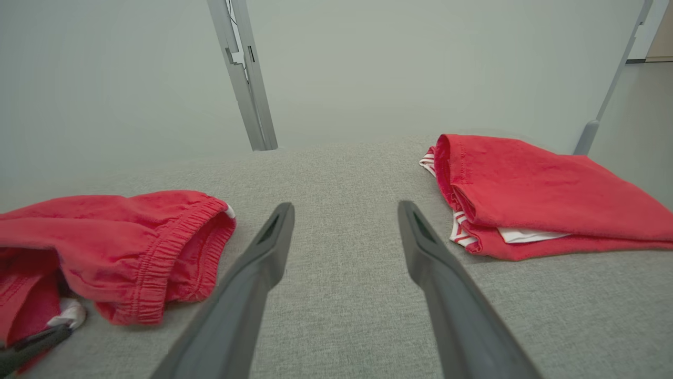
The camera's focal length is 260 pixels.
Less than 10 inches from the camera: is that where the garment @ (131, 247) is?
yes
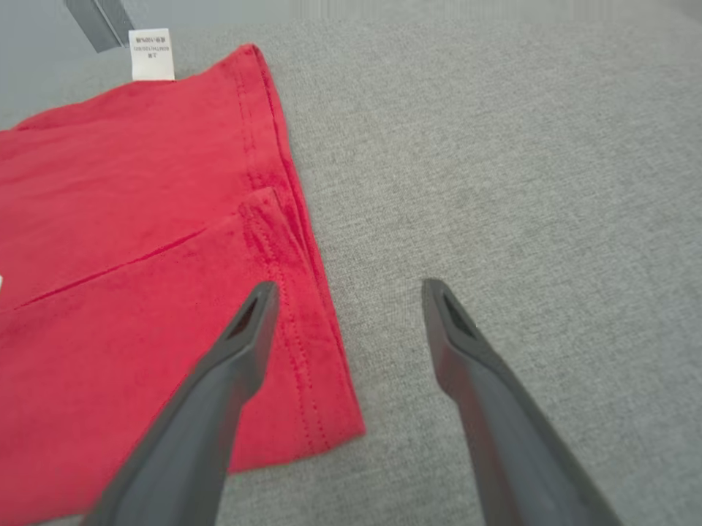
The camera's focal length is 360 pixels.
Less than 8 inches from the camera: is that where the hem @ (278, 219) is?
yes
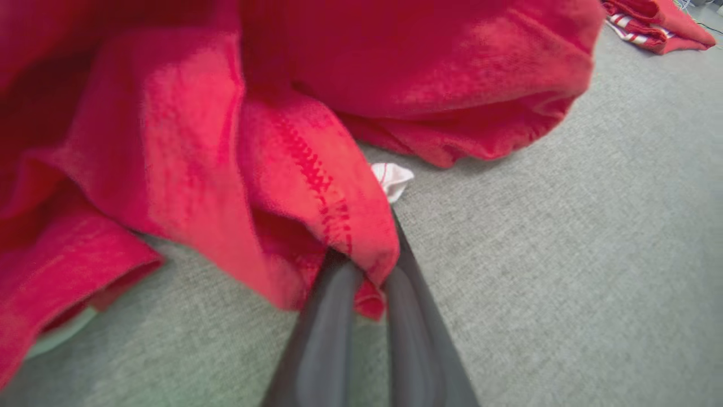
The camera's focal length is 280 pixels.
Less than 7 inches from the camera: is that where the spot at pixel (434, 56) is?
yes
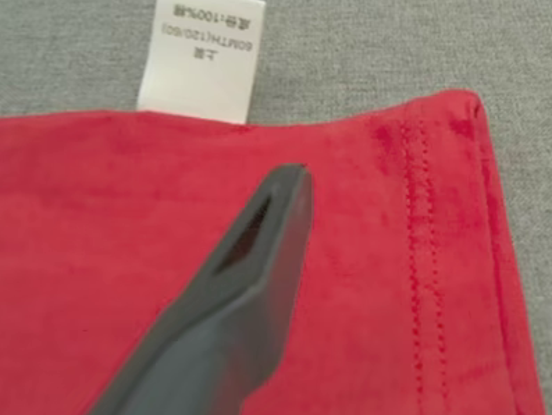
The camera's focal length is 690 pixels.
Less than 10 inches from the camera: is that where the spot at pixel (501, 298) is?
yes
